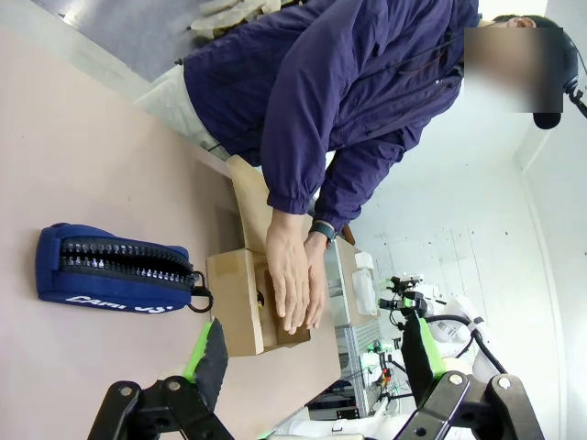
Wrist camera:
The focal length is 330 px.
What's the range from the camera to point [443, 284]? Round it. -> Around 317 centimetres
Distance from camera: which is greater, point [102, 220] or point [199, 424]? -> Point [102, 220]
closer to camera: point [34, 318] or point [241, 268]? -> Point [34, 318]
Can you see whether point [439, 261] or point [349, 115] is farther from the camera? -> Point [439, 261]
